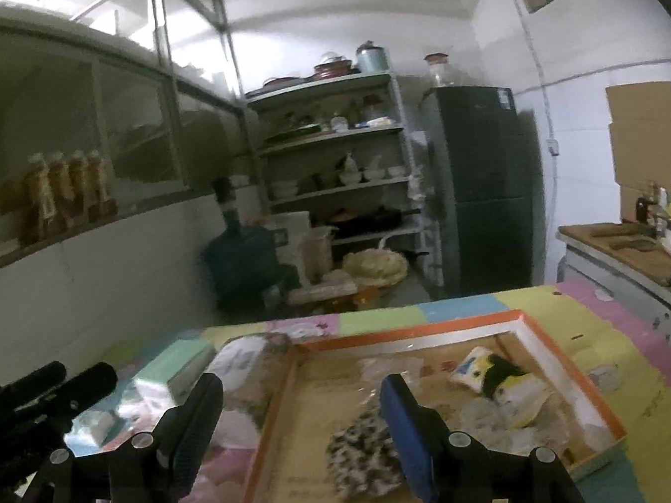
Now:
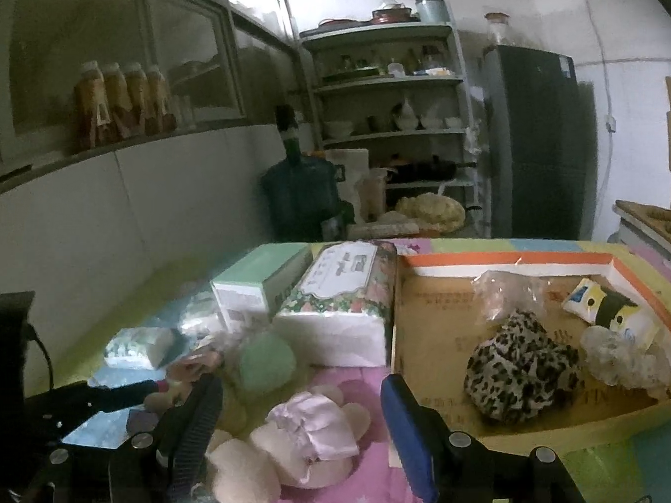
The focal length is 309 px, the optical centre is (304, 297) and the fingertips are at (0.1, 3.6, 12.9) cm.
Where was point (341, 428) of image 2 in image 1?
[213, 501]
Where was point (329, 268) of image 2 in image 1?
[221, 366]
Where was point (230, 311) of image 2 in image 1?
[151, 401]
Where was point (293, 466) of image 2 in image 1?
out of view
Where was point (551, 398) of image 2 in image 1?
[399, 481]
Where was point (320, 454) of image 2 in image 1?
out of view
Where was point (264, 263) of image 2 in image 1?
[171, 362]
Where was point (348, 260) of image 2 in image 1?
[238, 357]
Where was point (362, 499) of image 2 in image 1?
out of view
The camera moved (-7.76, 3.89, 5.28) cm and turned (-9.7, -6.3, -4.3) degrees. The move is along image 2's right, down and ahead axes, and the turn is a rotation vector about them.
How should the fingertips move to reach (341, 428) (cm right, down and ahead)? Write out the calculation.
In image 1: (213, 501)
Lens distortion: too large to triangulate
Estimated depth ≈ 16.1 cm
Right of the camera ≈ 2.1 cm
Down from the camera ≈ 7.3 cm
From the fingertips = (right, down, depth) - fingertips = (2.1, 7.3, 16.1) - (0.1, 3.6, 12.9) = (2.0, 3.7, 3.2) cm
Between the fingers? no
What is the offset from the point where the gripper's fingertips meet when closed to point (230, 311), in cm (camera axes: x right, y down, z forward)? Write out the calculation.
In image 1: (151, 401)
Lens distortion: too large to triangulate
Estimated depth ≈ 29.1 cm
Right of the camera = (x - centre x) * depth / focal length = (230 - 304) * 29.1 / 309 = -7.0 cm
Down from the camera = (y - centre y) * depth / focal length = (311 - 297) * 29.1 / 309 = 1.3 cm
From the fingertips = (right, down, depth) - fingertips = (-7.0, 1.3, 29.1) - (0.1, 3.6, 12.9) = (-7.1, -2.3, 16.2) cm
Between the fingers? no
